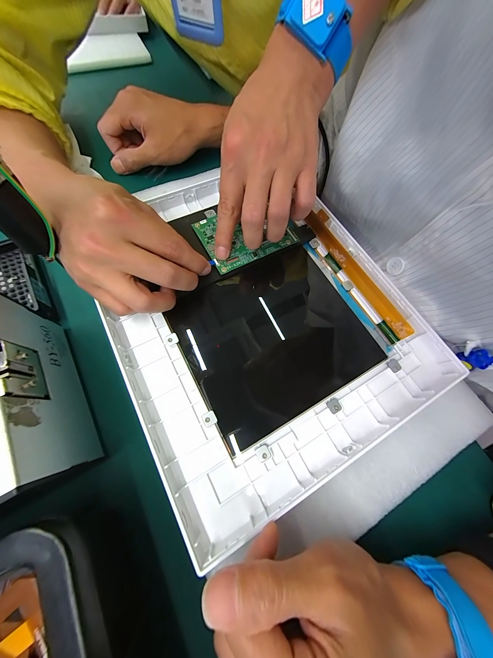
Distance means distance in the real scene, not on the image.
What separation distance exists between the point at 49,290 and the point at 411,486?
359mm

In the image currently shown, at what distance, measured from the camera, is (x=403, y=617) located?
116 millimetres

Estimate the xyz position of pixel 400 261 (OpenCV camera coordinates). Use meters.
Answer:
(0.165, -0.073, 0.237)

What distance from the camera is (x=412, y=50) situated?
17.6 centimetres

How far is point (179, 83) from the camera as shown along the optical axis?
0.403m

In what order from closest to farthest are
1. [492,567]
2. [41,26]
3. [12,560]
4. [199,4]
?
[12,560] < [492,567] < [199,4] < [41,26]

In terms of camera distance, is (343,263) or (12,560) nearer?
(12,560)

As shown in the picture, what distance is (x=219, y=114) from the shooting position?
262 millimetres

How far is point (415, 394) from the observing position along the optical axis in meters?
0.196

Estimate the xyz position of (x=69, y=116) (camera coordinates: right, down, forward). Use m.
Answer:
(-0.253, -0.304, 0.318)

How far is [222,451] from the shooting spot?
6.69 inches

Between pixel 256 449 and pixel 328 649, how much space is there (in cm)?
9.2

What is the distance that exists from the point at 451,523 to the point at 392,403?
0.317 feet

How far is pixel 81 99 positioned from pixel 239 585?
57.8 centimetres

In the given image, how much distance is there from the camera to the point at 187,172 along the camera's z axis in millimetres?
281

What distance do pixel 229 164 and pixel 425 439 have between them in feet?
0.898

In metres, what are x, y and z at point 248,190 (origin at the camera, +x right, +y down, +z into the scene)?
(0.001, -0.105, 0.169)

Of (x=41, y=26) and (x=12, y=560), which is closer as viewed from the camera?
(x=12, y=560)

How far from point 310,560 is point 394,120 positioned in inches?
12.82

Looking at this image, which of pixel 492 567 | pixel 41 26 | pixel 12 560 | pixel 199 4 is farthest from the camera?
pixel 41 26

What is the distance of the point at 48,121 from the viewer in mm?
233

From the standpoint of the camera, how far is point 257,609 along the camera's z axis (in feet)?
0.316
